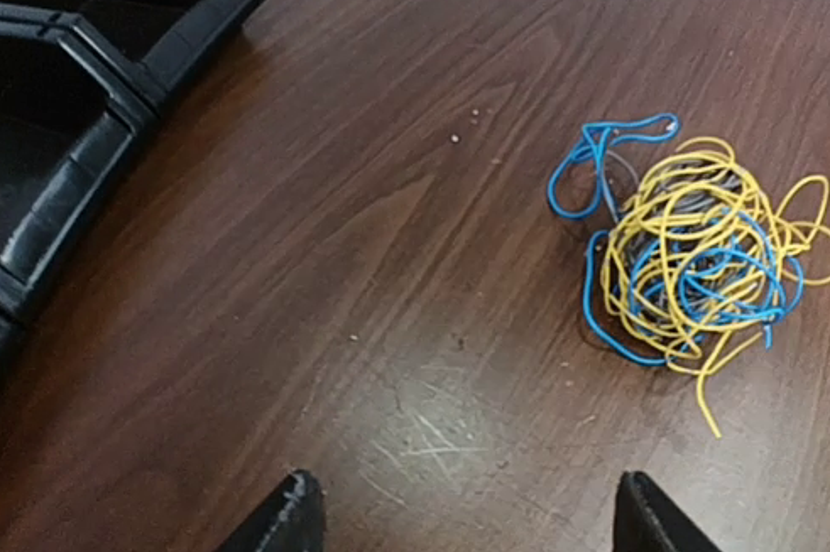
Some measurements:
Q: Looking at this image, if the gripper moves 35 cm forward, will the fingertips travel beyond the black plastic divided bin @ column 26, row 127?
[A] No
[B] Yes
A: [B]
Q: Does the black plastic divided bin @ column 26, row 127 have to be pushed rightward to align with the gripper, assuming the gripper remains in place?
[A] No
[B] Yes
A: [B]
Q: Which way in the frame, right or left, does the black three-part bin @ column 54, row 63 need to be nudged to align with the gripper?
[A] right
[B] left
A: [A]
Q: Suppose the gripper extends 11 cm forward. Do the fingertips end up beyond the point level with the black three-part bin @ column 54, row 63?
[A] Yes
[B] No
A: [B]
